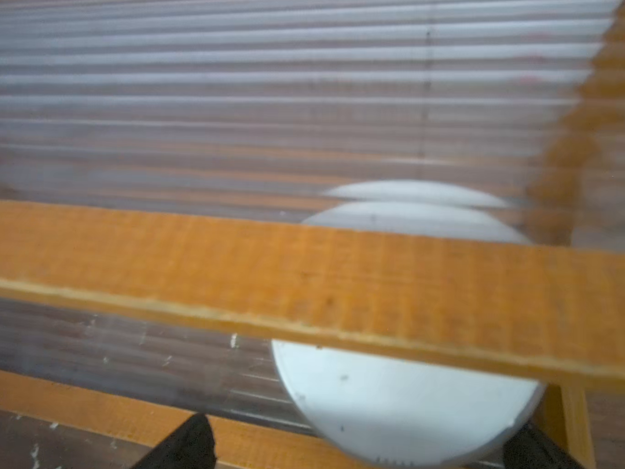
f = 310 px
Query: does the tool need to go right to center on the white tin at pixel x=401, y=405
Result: Yes.
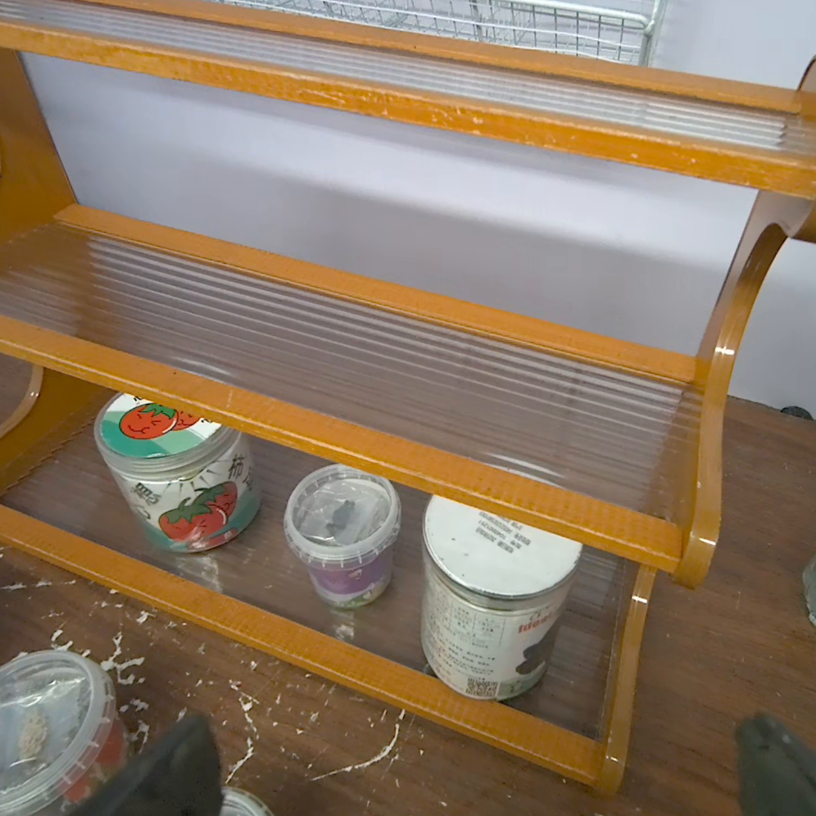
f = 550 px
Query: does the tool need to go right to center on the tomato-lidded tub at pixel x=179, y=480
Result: No.
